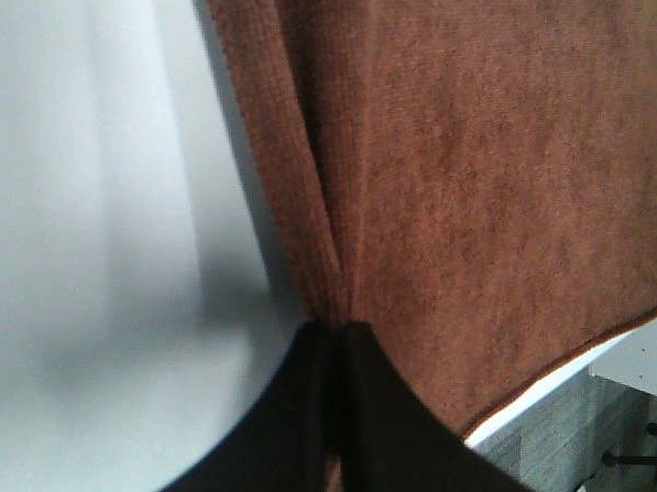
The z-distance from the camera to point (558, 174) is 21 cm.
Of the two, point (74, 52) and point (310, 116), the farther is point (310, 116).
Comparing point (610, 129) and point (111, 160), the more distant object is point (610, 129).
